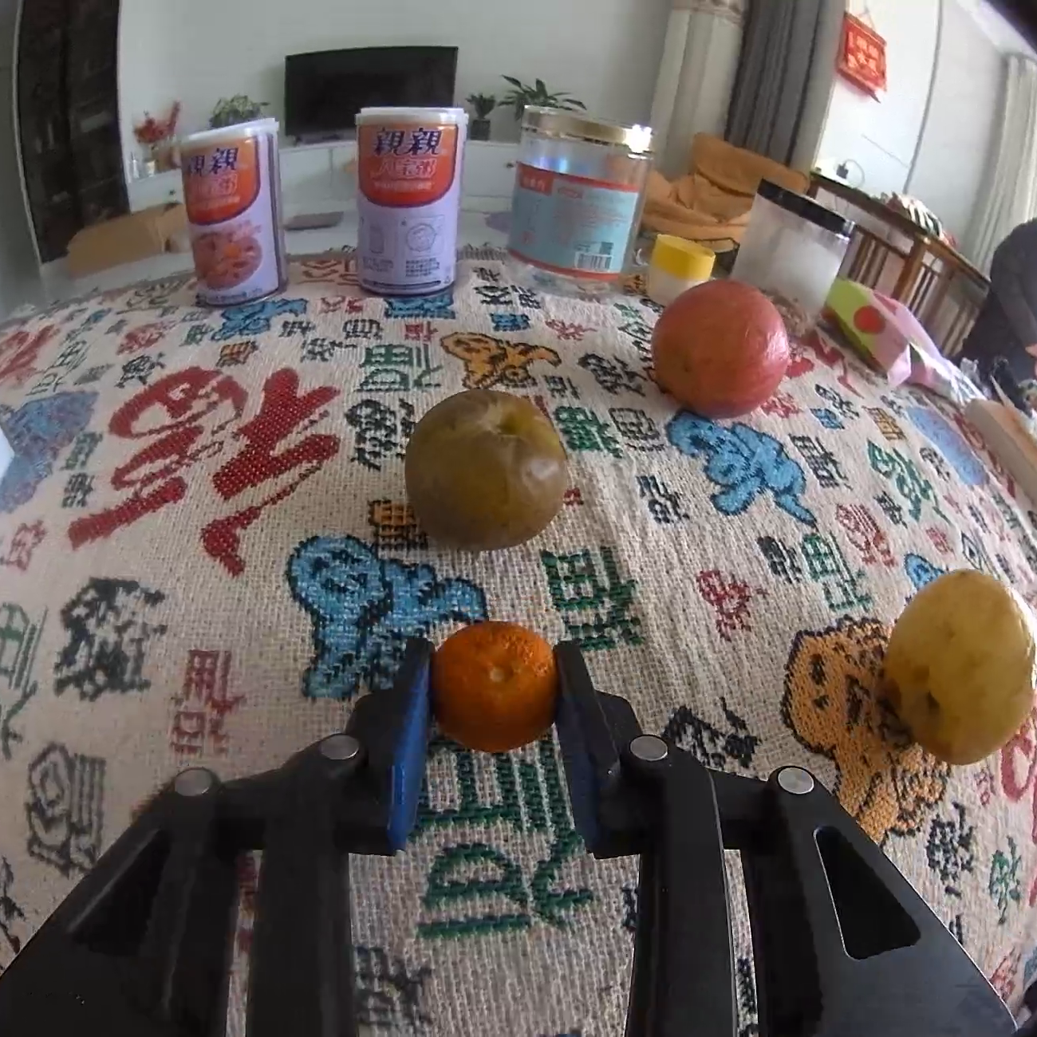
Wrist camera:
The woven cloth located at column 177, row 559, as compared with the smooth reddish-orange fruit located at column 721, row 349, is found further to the left in the image.
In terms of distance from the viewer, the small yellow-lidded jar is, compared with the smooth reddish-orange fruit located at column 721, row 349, farther.
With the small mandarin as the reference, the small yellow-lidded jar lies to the right in the picture.
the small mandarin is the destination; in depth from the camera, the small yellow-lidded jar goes closer
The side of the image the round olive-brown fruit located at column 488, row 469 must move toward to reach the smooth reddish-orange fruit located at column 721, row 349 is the right.
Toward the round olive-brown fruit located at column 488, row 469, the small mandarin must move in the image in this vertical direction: up.
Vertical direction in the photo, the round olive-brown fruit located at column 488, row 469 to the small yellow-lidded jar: up.
